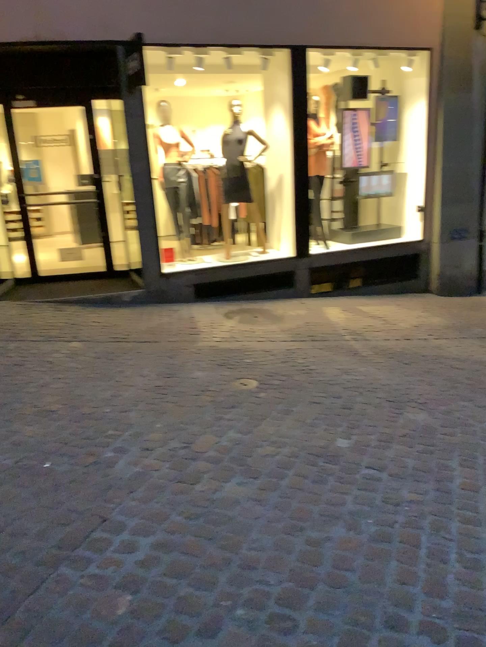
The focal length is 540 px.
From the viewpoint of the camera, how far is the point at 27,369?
395 centimetres

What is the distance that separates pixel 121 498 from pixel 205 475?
0.40 meters

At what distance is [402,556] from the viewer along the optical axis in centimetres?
194

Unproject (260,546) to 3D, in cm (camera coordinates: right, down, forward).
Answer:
(7, 85, 197)

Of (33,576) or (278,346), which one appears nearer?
(33,576)

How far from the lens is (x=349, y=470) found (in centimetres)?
255

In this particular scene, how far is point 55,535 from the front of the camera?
6.63 feet

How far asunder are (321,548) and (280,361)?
2371 mm

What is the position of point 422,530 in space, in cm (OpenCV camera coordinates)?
(70, 83, 208)

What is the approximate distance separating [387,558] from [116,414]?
177 centimetres

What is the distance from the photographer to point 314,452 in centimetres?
272

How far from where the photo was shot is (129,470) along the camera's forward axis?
2494 mm

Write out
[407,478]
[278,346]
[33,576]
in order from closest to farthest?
[33,576], [407,478], [278,346]

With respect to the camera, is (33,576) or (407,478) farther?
(407,478)

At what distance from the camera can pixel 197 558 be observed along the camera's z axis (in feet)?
6.22

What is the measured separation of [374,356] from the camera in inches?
179

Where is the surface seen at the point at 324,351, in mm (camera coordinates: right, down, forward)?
(710, 303, 4641)

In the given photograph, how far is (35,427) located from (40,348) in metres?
1.61

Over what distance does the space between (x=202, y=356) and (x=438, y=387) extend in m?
1.81

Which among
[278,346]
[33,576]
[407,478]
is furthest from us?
[278,346]

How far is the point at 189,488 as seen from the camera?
92.9 inches

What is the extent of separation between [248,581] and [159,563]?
32 centimetres
